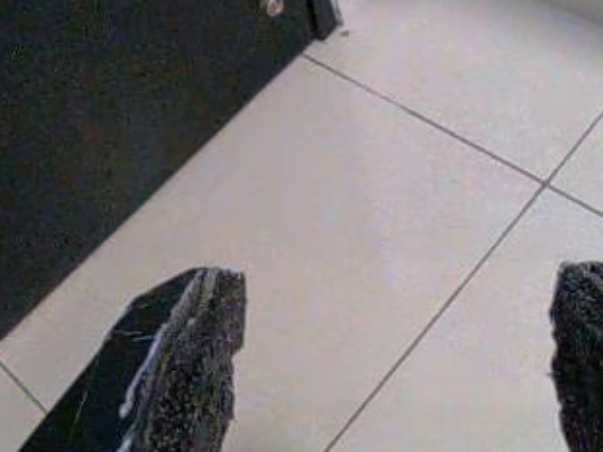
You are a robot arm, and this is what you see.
1. What's the distance to point (183, 423) from the camera position?
A) 0.049 m
B) 0.085 m
B) 0.085 m
2. Next, the distance between point (435, 257) and point (55, 431).
A) 0.868 m
B) 1.360 m
C) 2.132 m
A) 0.868 m
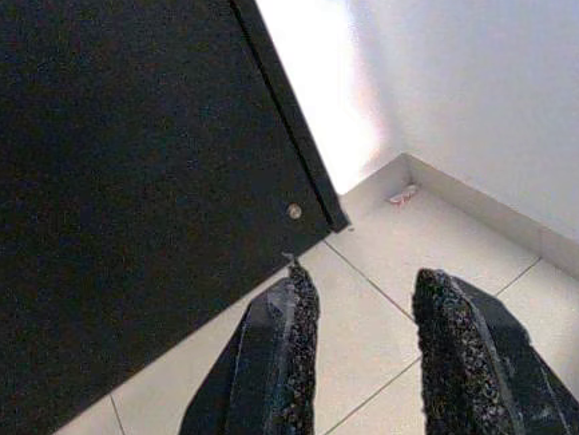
3. What's the distance to point (250, 2) from the camera position?
A) 0.905 m
B) 1.765 m
A) 0.905 m
4. Next, the distance between point (248, 10) and point (479, 218).
A) 1.177 m
B) 2.263 m
C) 0.612 m
C) 0.612 m
